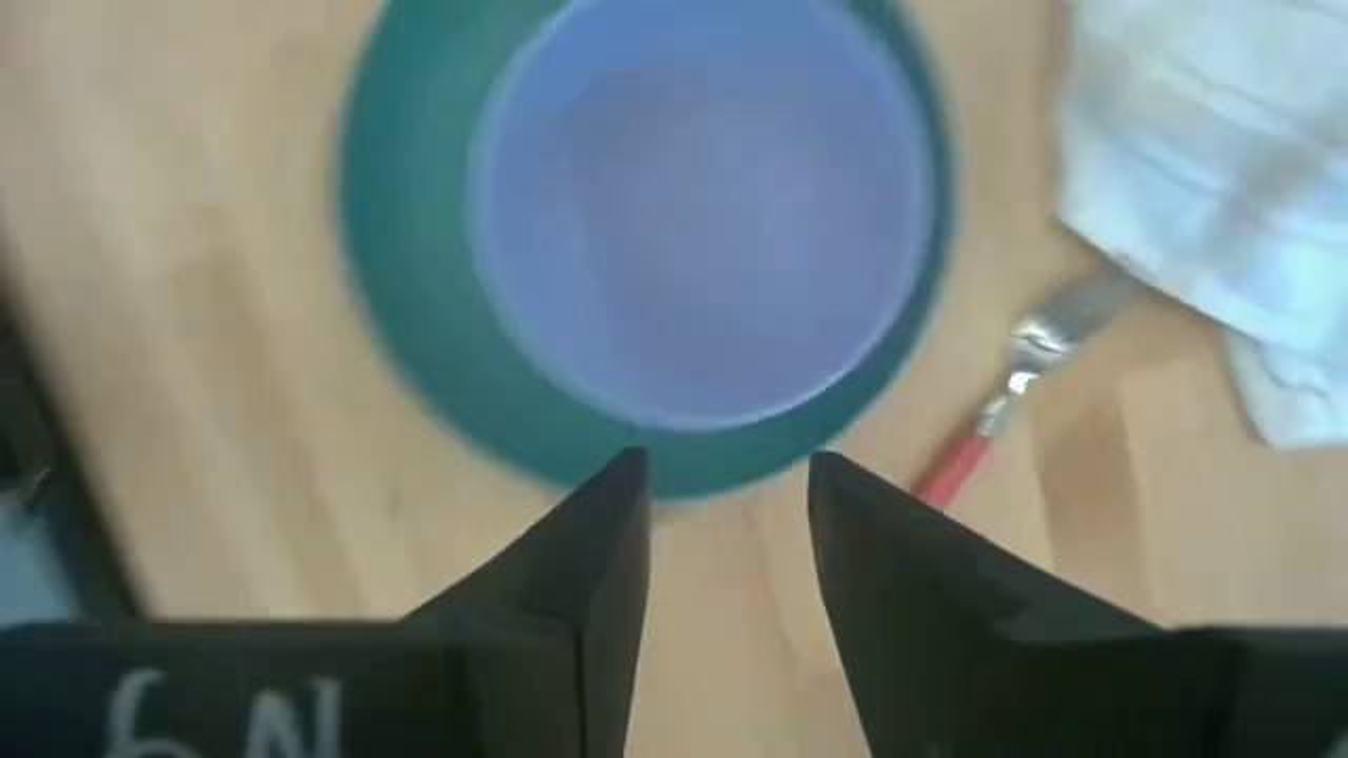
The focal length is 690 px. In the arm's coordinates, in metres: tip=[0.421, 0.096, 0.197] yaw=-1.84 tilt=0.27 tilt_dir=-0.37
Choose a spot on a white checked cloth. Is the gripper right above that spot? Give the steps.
White checked cloth: pixel (1205, 95)
Where the gripper would land: (691, 395)
Error right in the image: about 0.212 m
Error up in the image: about 0.118 m
Image right, in the arm's axes = (cos(yaw), sin(yaw)) = (cos(-1.84), sin(-1.84)) = (-0.266, -0.964)
Image up, in the arm's axes = (-sin(yaw), cos(yaw)) = (0.964, -0.266)
Move = error right * image right + error up * image up = 0.212 * (-0.266, -0.964) + 0.118 * (0.964, -0.266) = (0.057, -0.236) m
New position = tip + move = (0.421, 0.096) + (0.057, -0.236) = (0.478, -0.140) m
Length of the move = sqrt(0.057^2 + (-0.236)^2) = 0.243 m
Lined up (within 0.02 m)? 0.243 >= 0.02, so no
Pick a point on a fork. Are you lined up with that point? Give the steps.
Fork: pixel (1087, 302)
Where the gripper would land: (691, 395)
Error right in the image: about 0.194 m
Error up in the image: about 0.035 m
Image right, in the arm's axes = (cos(yaw), sin(yaw)) = (cos(-1.84), sin(-1.84)) = (-0.266, -0.964)
Image up, in the arm's axes = (-sin(yaw), cos(yaw)) = (0.964, -0.266)
Move = error right * image right + error up * image up = 0.194 * (-0.266, -0.964) + 0.035 * (0.964, -0.266) = (-0.018, -0.196) m
New position = tip + move = (0.421, 0.096) + (-0.018, -0.196) = (0.403, -0.100) m
Length of the move = sqrt((-0.018)^2 + (-0.196)^2) = 0.197 m
Lined up (within 0.02 m)? 0.197 >= 0.02, so no
